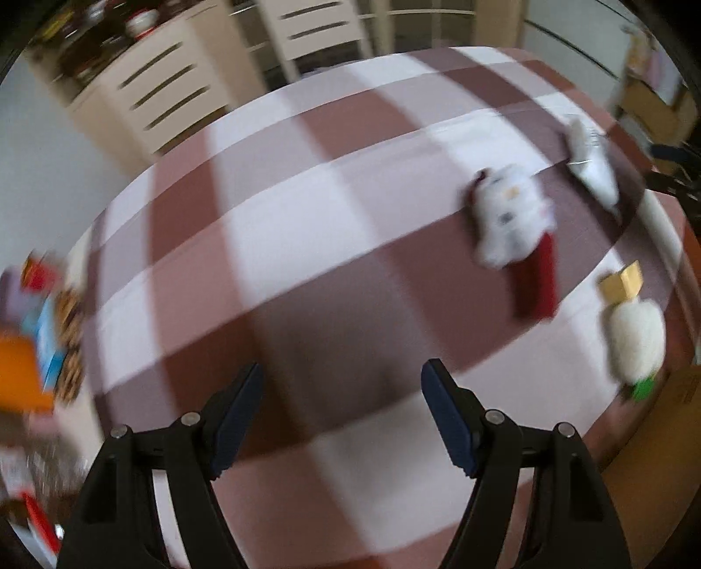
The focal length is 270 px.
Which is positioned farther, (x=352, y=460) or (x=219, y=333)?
(x=219, y=333)

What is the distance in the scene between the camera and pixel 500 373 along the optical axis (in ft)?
0.50

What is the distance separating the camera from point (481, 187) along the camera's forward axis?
160 millimetres

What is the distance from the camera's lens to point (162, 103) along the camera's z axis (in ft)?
1.84

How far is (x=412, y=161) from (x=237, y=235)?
168mm

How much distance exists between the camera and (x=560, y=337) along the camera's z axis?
15.1 centimetres

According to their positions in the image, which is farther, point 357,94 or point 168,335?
point 357,94

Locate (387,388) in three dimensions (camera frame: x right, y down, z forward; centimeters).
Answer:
(2.7, 6.1, 16.3)

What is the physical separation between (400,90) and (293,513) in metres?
0.43

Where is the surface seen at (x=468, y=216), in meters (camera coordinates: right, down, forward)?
(0.097, -0.060, 0.191)

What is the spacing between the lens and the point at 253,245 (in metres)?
0.21

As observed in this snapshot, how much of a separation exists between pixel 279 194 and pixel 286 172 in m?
0.03

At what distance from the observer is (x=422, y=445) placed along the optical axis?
0.15 metres

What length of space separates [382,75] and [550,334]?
1.165 feet

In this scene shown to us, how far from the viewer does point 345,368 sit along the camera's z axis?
0.562 feet

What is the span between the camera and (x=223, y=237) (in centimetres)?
22.0

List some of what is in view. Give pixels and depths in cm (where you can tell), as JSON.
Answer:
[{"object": "clear container", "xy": [591, 164]}, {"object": "tan tag", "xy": [619, 285]}, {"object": "checked tablecloth", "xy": [280, 244], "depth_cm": 20.7}, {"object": "red scarf", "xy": [545, 281], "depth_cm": 14.2}]

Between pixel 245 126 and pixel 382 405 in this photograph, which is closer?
pixel 382 405
